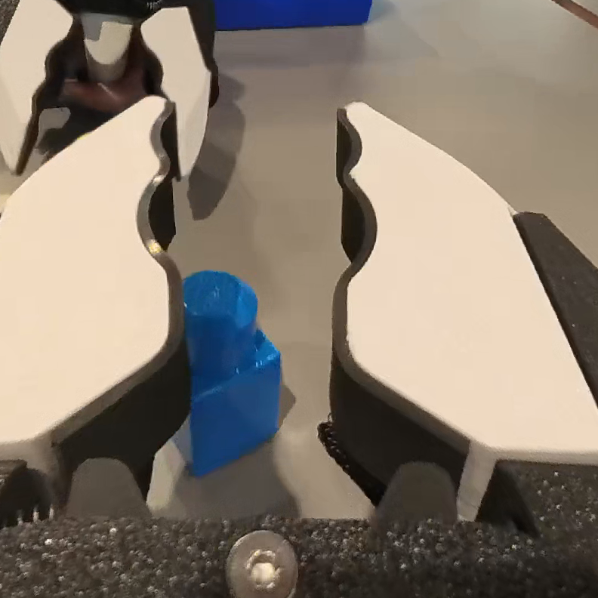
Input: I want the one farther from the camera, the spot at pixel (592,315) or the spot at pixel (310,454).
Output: That's the spot at pixel (310,454).
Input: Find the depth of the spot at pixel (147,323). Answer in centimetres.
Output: About 7.6 cm from the camera.
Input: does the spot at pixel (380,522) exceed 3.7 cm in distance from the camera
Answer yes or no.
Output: yes
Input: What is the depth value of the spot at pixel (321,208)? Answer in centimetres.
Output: Roughly 30.4 cm from the viewpoint.
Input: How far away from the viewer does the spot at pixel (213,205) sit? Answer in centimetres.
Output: Roughly 30.1 cm from the viewpoint.
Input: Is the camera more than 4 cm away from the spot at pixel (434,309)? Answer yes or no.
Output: yes
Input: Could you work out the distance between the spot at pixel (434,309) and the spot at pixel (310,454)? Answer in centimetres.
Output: I'd say 14.0 cm.
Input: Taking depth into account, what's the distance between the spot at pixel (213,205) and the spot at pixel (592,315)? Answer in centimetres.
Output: Around 24.0 cm.
